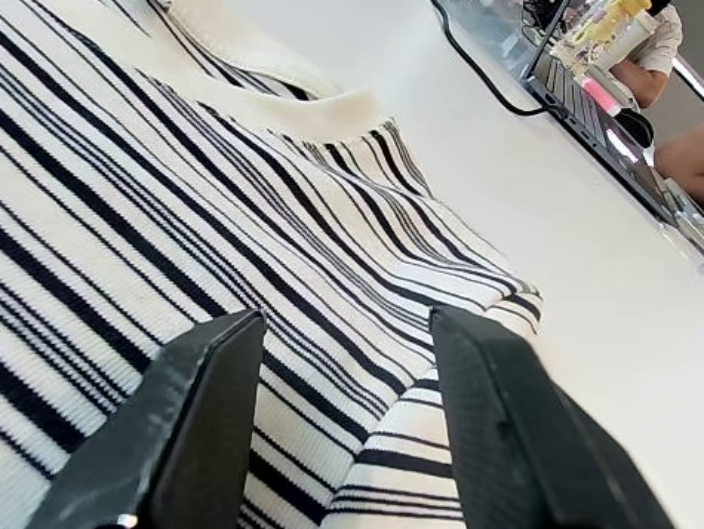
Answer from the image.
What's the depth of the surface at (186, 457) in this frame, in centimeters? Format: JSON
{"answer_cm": 5.9}
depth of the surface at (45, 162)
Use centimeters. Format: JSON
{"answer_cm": 10.1}
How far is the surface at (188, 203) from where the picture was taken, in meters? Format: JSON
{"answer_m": 0.120}
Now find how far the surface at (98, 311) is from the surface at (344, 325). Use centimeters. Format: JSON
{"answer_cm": 6.3}
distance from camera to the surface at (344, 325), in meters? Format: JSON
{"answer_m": 0.128}
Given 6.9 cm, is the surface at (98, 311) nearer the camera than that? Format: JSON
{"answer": false}
